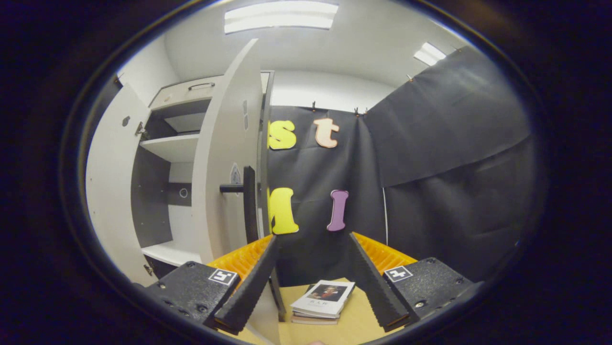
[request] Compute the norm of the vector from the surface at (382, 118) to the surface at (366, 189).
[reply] 609 millimeters
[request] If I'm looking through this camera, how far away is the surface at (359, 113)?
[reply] 1226 millimeters
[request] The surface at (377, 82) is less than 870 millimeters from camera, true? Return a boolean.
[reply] False
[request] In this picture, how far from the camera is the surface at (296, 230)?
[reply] 817 millimeters
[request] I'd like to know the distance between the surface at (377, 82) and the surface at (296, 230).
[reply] 2034 millimeters
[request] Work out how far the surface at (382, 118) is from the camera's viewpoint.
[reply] 967 millimeters
